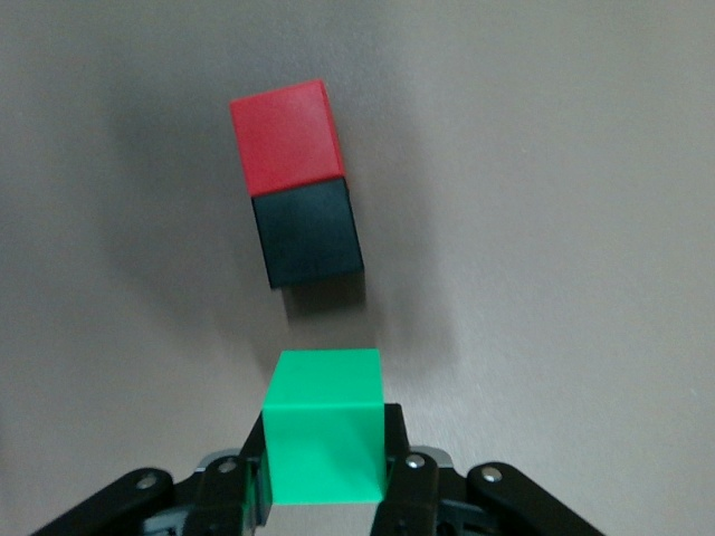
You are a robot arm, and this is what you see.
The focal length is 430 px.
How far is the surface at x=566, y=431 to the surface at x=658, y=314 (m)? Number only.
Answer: 0.065
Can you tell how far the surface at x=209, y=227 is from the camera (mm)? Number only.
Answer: 188
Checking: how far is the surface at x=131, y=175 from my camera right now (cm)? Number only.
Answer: 18.8
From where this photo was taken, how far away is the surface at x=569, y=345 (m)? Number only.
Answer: 0.188
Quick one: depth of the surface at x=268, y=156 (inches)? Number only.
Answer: 5.8
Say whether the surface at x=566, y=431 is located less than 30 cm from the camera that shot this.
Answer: Yes.
